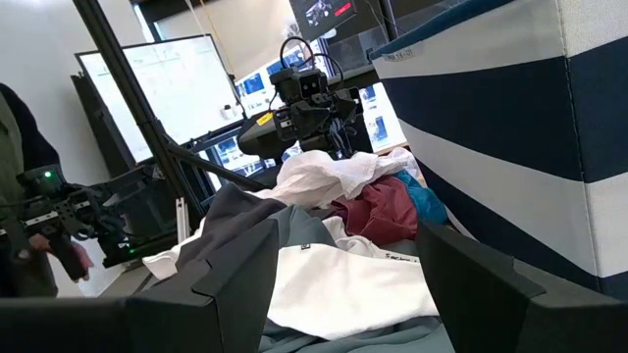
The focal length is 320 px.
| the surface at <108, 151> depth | 285.1 cm. |
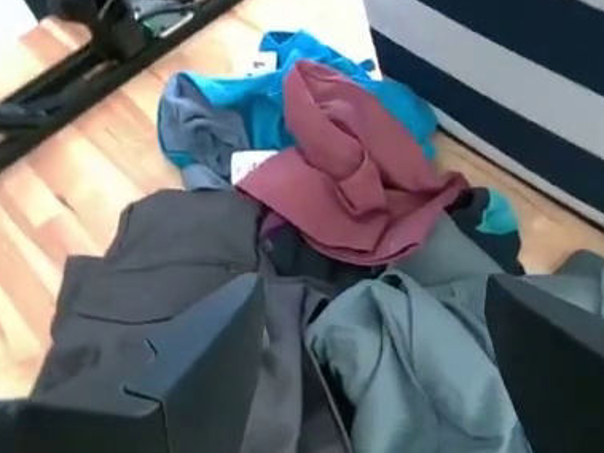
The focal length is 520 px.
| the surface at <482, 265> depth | 40.7 cm. |
